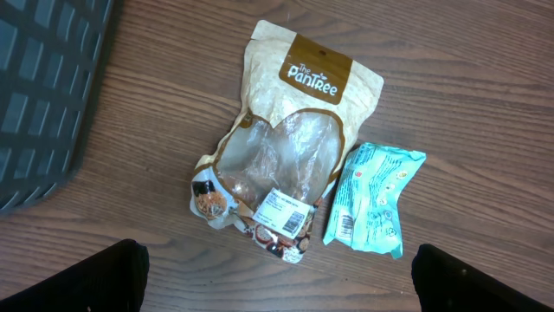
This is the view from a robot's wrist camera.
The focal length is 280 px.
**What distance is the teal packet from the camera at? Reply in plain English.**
The teal packet sits about 28.5 centimetres away.

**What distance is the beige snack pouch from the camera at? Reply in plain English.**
The beige snack pouch sits about 27.3 centimetres away.

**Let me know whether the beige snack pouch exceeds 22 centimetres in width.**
no

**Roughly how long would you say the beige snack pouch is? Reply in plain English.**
21.1 centimetres.

